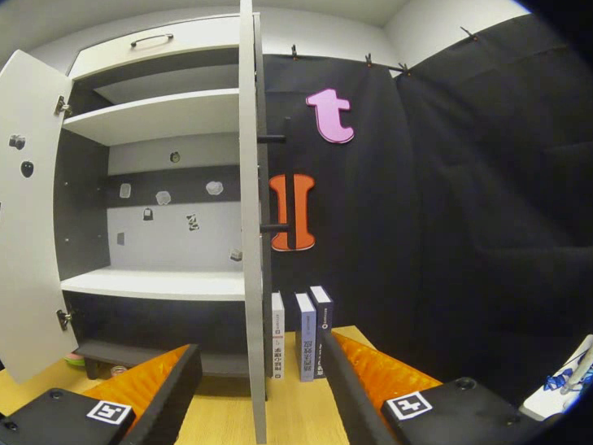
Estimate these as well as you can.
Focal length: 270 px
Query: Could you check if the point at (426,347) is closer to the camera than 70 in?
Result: yes
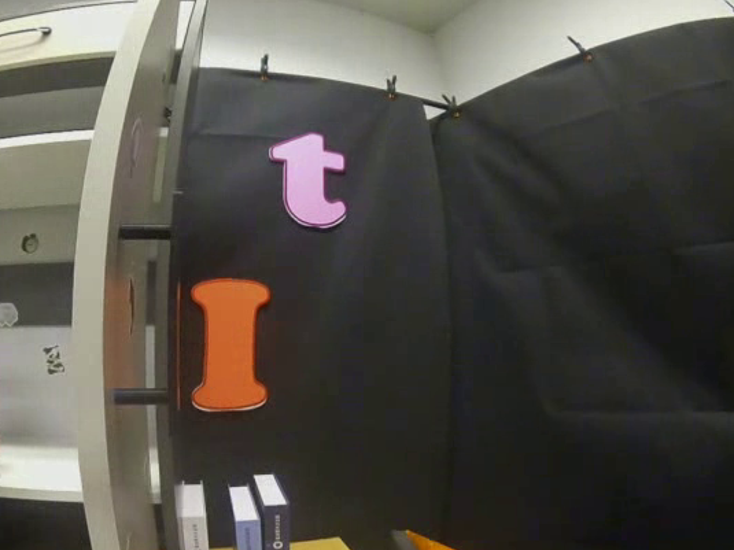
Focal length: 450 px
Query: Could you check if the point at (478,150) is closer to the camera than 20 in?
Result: no
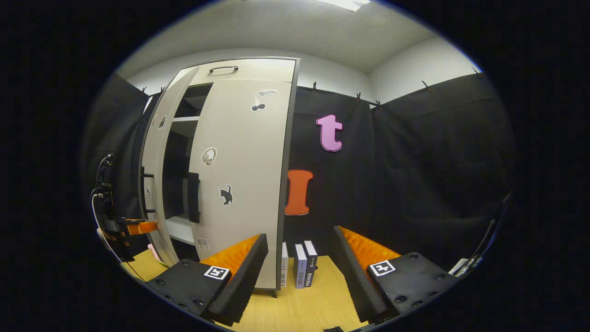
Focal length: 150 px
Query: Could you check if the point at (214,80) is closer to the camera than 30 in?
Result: yes
